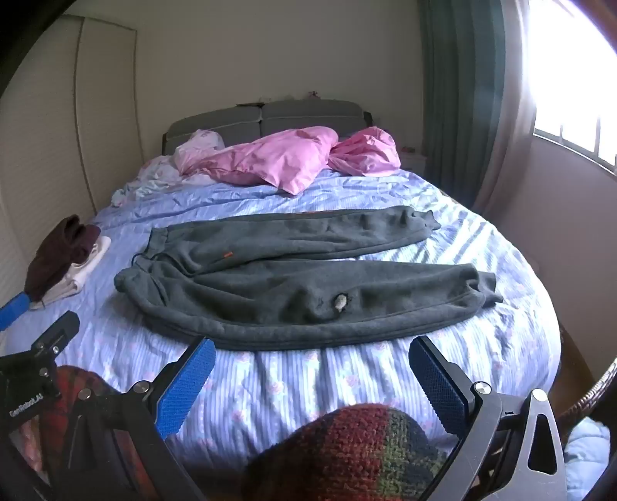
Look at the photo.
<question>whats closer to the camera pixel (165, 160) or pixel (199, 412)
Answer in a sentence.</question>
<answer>I'd say pixel (199, 412).</answer>
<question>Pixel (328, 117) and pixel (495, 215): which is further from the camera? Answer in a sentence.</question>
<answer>Pixel (328, 117) is farther.</answer>
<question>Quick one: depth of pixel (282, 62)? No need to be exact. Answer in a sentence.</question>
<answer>Its depth is about 156 cm.</answer>
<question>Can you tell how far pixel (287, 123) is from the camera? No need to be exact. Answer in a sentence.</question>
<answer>I'd say 172 cm.</answer>
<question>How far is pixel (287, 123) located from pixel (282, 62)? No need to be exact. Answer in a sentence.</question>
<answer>It comes to 68 cm.</answer>
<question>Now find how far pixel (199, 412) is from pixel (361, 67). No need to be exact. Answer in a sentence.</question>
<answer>It's about 253 cm.</answer>
